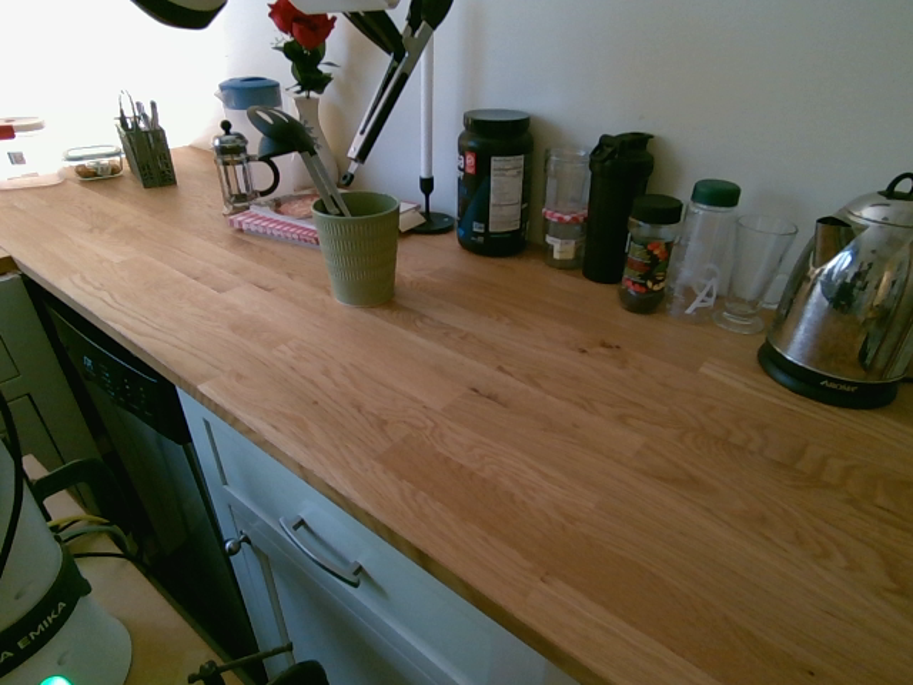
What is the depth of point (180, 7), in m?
0.533
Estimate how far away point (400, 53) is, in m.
0.749
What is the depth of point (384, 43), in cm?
73.1
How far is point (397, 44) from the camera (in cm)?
74.0
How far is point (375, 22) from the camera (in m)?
0.698
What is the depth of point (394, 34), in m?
0.729
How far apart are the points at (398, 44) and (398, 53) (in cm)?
1.0
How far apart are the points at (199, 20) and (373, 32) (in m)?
0.232
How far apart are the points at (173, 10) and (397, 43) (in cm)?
29.2
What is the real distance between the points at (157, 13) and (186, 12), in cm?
2.6
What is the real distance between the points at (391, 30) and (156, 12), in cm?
29.1
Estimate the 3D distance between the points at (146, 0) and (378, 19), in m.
0.277
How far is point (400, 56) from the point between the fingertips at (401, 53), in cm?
1.1
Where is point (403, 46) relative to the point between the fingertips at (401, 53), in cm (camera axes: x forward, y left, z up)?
-1.1, -0.3, 0.4
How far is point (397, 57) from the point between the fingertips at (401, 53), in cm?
1.3
